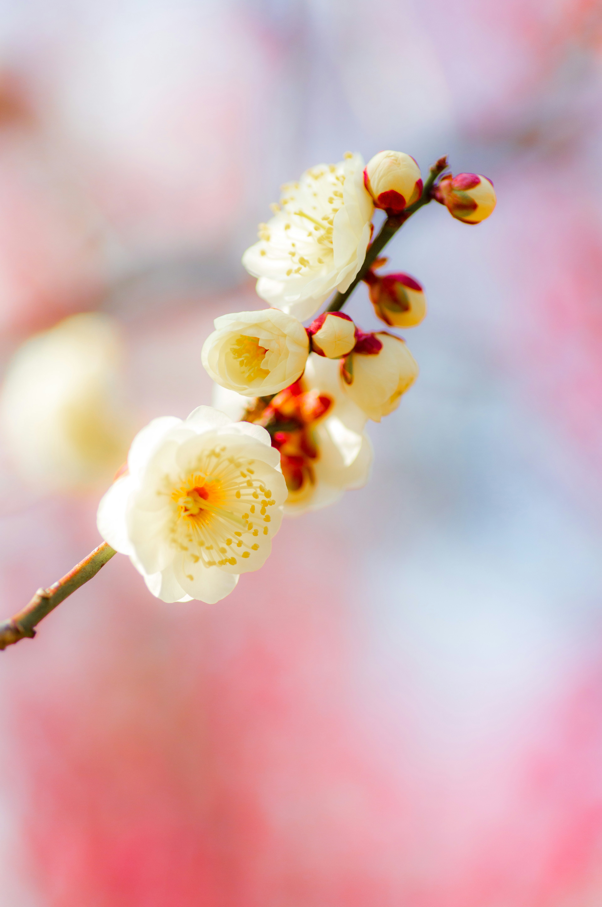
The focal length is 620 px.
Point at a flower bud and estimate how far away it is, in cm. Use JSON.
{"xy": [256, 352], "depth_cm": 8.3}
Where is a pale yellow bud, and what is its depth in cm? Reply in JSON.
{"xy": [379, 374], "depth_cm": 8.4}
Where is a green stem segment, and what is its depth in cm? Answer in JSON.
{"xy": [389, 232], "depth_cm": 8.3}
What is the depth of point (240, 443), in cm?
7.8
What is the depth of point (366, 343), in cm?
8.5
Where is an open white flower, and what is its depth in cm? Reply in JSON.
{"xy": [196, 504], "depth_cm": 8.4}
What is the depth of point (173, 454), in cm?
7.7
